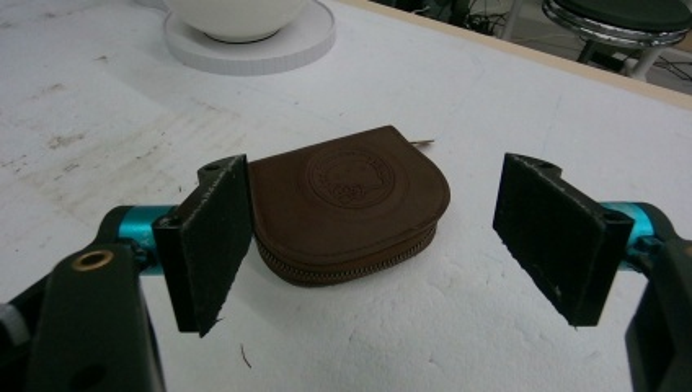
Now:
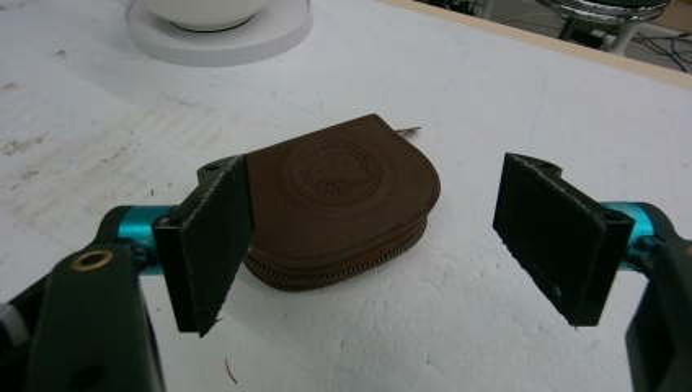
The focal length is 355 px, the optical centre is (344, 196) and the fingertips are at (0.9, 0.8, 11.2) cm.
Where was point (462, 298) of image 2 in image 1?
[467, 302]
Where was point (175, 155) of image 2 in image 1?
[202, 156]
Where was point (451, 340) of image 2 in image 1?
[454, 342]
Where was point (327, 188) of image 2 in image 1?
[343, 192]
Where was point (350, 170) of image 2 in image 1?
[365, 177]
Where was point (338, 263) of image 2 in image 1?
[350, 262]
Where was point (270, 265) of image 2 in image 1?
[286, 260]
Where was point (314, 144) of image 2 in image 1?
[332, 151]
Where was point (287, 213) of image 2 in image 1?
[305, 213]
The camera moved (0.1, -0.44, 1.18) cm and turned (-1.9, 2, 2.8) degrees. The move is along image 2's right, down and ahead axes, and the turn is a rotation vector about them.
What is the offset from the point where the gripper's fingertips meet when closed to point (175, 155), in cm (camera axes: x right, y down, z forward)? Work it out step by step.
In image 1: (202, 156)
Lens distortion: small
Without the rotation = (202, 156) rotated by (1.9, -2, -2.8) degrees = (185, 151)
Disparity in x = 185 - 175 = 10 px
Pixels from centre = 185 - 344 = -159 px
Depth = (focal length * move right - pixels from centre * move ahead) / disparity = (355 * 0.1 - (-159) * 1.18) / 10 = (35.5 - (-187.62)) / 10 = 223.12 / 10 = 22.3 cm
Right of the camera = (x - centre x) * depth / focal length = (175 - 344) * 22.3 / 355 = -10.6 cm
Down from the camera = (y - centre y) * depth / focal length = (155 - 196) * 22.3 / 355 = -2.6 cm
Offset = (right, down, depth) - fingertips = (-10.6, -2.6, 22.3) - (0.9, 0.8, 11.2) = (-11.5, -3.4, 11.1) cm
If I closed now, would that point be between the fingertips? no
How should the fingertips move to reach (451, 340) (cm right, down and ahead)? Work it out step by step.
In image 1: (454, 342)
Lens distortion: small
Without the rotation = (454, 342) rotated by (1.9, -2, -2.8) degrees = (446, 322)
Disparity in y = 322 - 340 = -18 px
Pixels from centre = 322 - 196 = 126 px
Depth = (focal length * move down - pixels from centre * move ahead) / disparity = (355 * (-0.44) - 126 * 1.18) / (-18) = (-156.2 - 148.68) / (-18) = -304.88 / (-18) = 16.9 cm
Right of the camera = (x - centre x) * depth / focal length = (451 - 344) * 16.9 / 355 = 5.1 cm
Down from the camera = (y - centre y) * depth / focal length = (340 - 196) * 16.9 / 355 = 6.9 cm
Offset = (right, down, depth) - fingertips = (5.1, 6.9, 16.9) - (0.9, 0.8, 11.2) = (4.2, 6.1, 5.7) cm
If I closed now, would that point be between the fingertips? no
